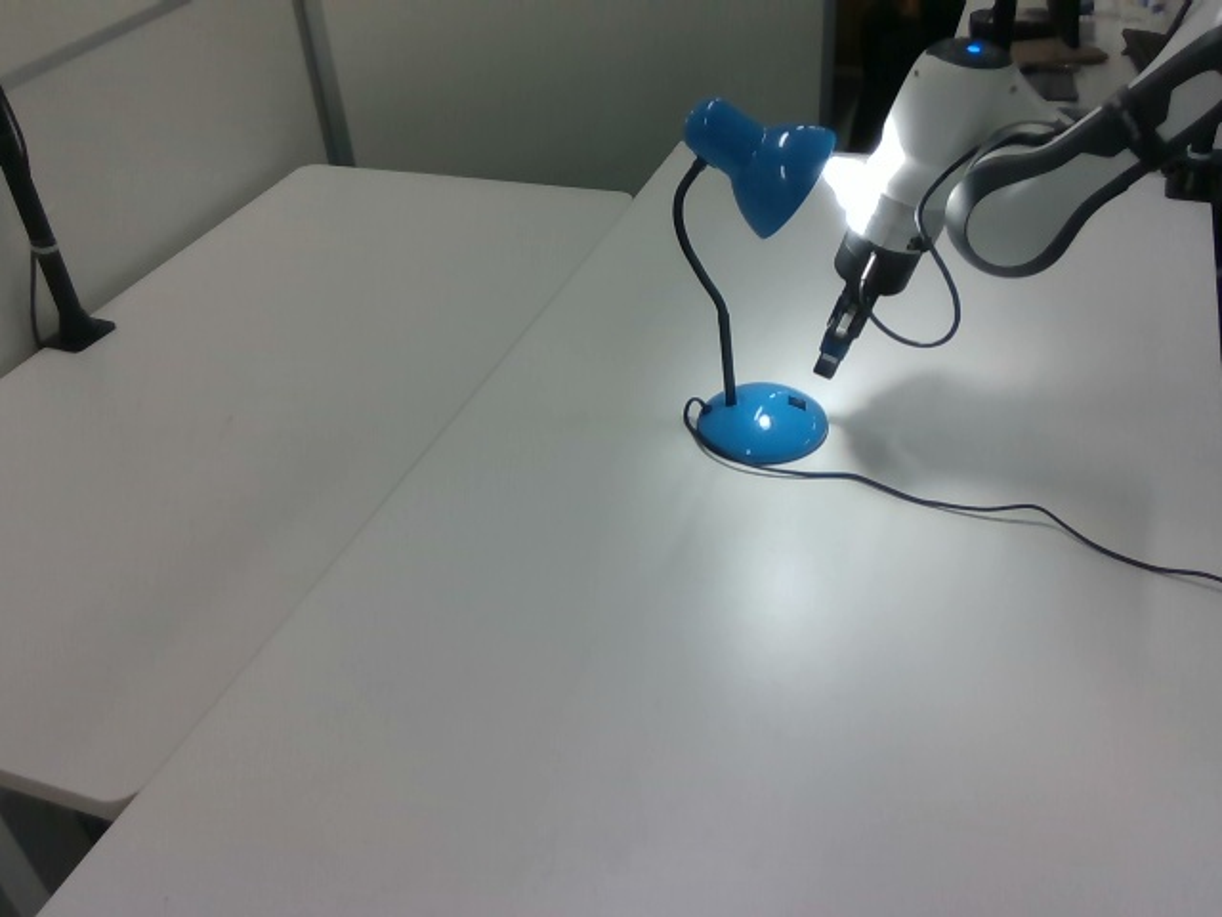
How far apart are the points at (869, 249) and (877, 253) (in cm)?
2.3
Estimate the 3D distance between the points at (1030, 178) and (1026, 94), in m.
0.111
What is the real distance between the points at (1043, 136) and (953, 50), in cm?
10.3
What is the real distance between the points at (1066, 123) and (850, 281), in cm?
23.0
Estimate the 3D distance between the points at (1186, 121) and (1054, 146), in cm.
9.1
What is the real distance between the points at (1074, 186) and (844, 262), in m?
0.251
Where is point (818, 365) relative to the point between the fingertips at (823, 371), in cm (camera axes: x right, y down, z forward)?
-0.8, -0.5, -1.0
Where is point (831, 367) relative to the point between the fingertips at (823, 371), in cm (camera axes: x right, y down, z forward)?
0.4, -0.2, -2.3
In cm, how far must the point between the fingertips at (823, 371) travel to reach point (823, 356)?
3.1
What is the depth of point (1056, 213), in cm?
90.3
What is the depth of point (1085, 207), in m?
0.899
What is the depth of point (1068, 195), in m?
0.896
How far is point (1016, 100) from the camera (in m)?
0.967
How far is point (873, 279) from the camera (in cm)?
109.3
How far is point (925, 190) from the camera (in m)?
1.020
